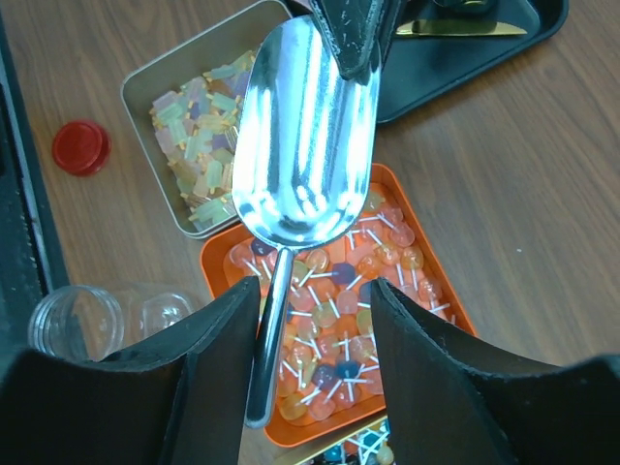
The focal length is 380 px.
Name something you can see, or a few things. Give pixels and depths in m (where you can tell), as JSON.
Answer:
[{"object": "lollipops", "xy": [387, 242], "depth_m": 0.360}, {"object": "tan tin", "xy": [194, 48], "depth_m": 0.381}, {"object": "clear jar", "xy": [77, 320]}]

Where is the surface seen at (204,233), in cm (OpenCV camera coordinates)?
(-10.0, -0.4, 33.6)

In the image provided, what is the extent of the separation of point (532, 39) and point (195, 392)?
430 millimetres

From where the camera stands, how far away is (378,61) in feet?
0.554

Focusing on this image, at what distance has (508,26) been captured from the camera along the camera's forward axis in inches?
15.06

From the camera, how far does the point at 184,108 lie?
41.0 centimetres

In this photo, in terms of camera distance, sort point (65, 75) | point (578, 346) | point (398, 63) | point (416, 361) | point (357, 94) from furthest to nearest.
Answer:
point (65, 75)
point (398, 63)
point (578, 346)
point (357, 94)
point (416, 361)

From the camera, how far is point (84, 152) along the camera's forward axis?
41.8 cm

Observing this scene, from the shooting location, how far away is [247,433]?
355 mm

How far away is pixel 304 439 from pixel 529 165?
318 millimetres

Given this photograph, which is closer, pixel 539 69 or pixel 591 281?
pixel 591 281

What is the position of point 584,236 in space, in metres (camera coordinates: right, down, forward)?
(0.243, -0.002, 0.343)

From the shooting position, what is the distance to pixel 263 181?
162 millimetres

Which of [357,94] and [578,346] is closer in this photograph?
[357,94]

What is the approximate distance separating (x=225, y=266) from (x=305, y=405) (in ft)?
0.496

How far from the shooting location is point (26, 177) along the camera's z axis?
0.436 meters

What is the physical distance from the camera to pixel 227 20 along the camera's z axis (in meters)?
0.370

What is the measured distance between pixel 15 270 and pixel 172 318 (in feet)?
0.633
